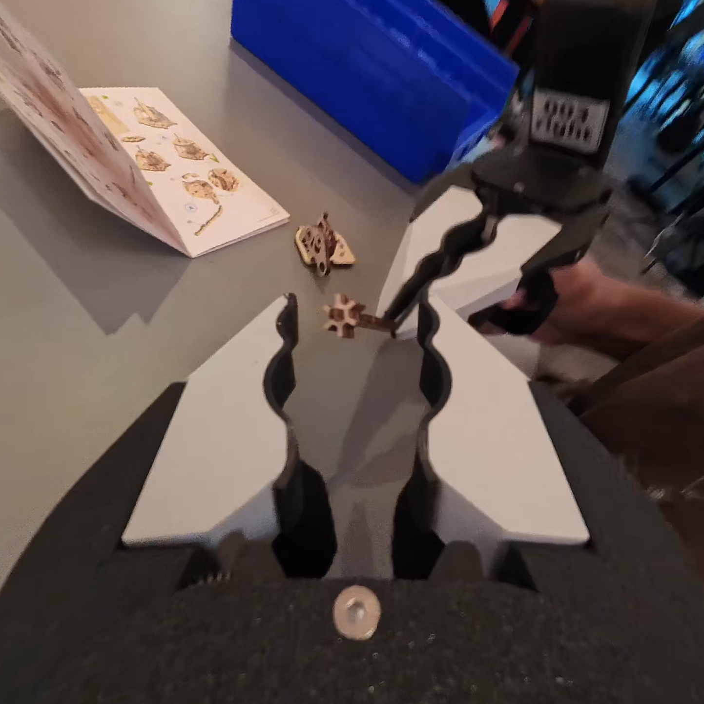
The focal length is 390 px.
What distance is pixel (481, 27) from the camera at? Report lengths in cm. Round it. 178
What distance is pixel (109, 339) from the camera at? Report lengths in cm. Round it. 21
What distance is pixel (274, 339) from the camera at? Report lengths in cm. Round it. 11
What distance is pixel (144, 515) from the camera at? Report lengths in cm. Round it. 7
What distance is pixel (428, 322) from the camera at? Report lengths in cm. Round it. 13
